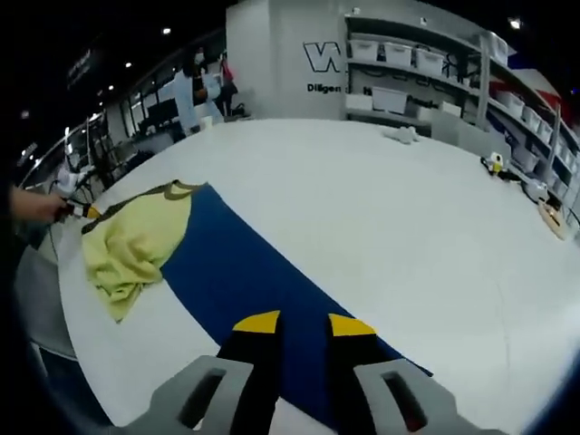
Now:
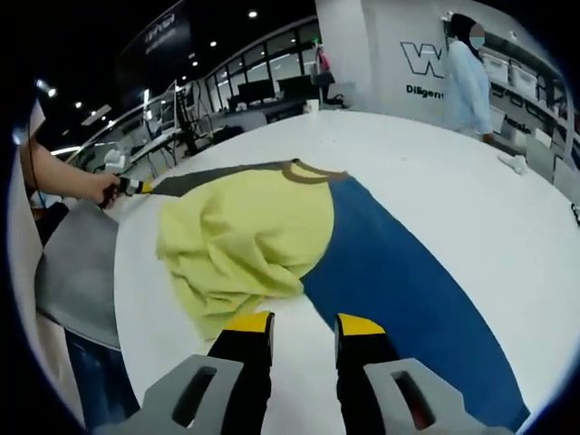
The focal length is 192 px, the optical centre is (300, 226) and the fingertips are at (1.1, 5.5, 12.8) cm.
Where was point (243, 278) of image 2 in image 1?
[128, 274]
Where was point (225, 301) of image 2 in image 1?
[122, 291]
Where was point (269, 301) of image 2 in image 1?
[146, 287]
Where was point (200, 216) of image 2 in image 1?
[105, 240]
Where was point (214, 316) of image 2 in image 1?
[116, 302]
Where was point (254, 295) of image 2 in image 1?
[136, 284]
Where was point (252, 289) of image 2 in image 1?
[133, 280]
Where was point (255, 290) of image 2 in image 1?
[135, 280]
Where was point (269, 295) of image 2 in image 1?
[144, 282]
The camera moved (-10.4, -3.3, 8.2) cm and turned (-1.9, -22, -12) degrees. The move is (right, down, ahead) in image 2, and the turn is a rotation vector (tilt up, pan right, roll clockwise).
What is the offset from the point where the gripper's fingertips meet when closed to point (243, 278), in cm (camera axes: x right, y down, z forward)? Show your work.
In image 1: (128, 274)
Lens distortion: significant, but it mostly cancels in the depth
With the camera's turn undone = (128, 274) rotated by (1.9, 22, 12) degrees = (227, 236)
Parallax in y = 236 − 278 = -42 px
Pixels from centre = 236 − 226 = 10 px
Depth = (focal length × move down − pixels from centre × move ahead) ÷ parallax = (192 × (-3.3) − 10 × 8.2) ÷ (-42) = (-633.6 − 82) ÷ (-42) = -715.6 ÷ (-42) = 17.0 cm
Right of the camera ≈ -5.4 cm
Down from the camera ≈ 4.9 cm
Offset = (right, down, depth) − fingertips = (-5.4, 4.9, 17.0) − (1.1, 5.5, 12.8) = (-6.5, -0.6, 4.2) cm
Is that point where the fingertips would close? no
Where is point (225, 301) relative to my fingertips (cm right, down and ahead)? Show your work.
In image 1: (122, 291)
Lens distortion: significant, but it mostly cancels in the depth
With the camera's turn undone = (122, 291) rotated by (1.9, 22, 12) degrees = (221, 247)
Parallax in y = 247 − 301 = -54 px
Pixels from centre = 247 − 226 = 21 px
Depth = (focal length × move down − pixels from centre × move ahead) ÷ parallax = (192 × (-3.3) − 21 × 8.2) ÷ (-54) = (-633.6 − 172.2) ÷ (-54) = -805.8 ÷ (-54) = 14.9 cm
Right of the camera ≈ -6.5 cm
Down from the camera ≈ 6.5 cm
Offset = (right, down, depth) − fingertips = (-6.5, 6.5, 14.9) − (1.1, 5.5, 12.8) = (-7.6, 1.0, 2.1) cm
Is that point where the fingertips would close? no
